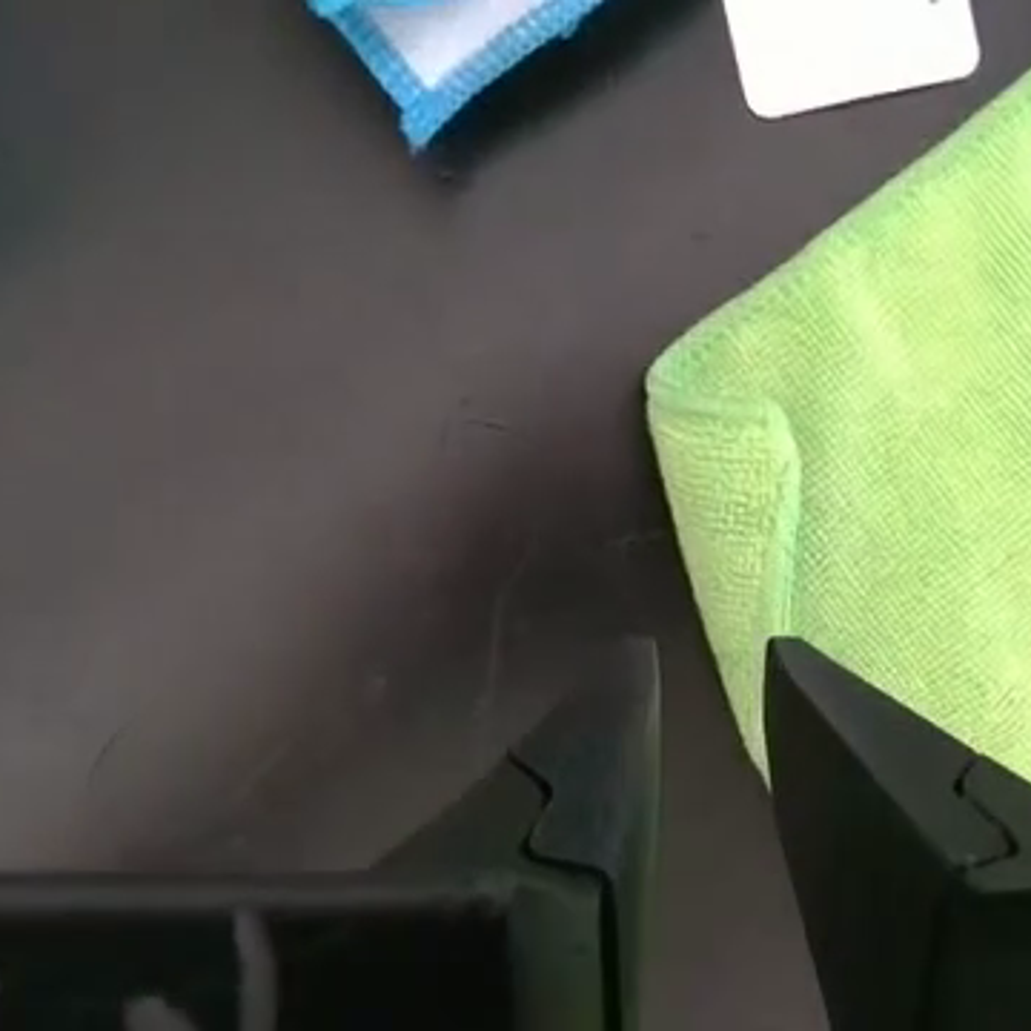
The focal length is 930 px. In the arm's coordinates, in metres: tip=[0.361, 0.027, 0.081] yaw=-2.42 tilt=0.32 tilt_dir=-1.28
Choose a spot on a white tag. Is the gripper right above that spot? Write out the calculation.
White tag: at (829, 52)
Where the gripper would land: (624, 590)
Error right in the picture ≈ 0.043 m
Error up in the picture ≈ 0.111 m
Picture right, in the arm's axes = (cos(yaw), sin(yaw)) = (cos(-2.42), sin(-2.42)) = (-0.751, -0.661)
Picture up, in the arm's axes = (-sin(yaw), cos(yaw)) = (0.661, -0.751)
Move = error right · picture right + error up · picture up = 0.043 · (-0.751, -0.661) + 0.111 · (0.661, -0.751) = (0.041, -0.112) m
Goal = tip + move = (0.361, 0.027) + (0.041, -0.112) = (0.402, -0.085) m
Distance to move = √(0.041² + (-0.112)²) = 0.119 m
Lined up (within 0.02 m)? 0.119 ≥ 0.02, so no
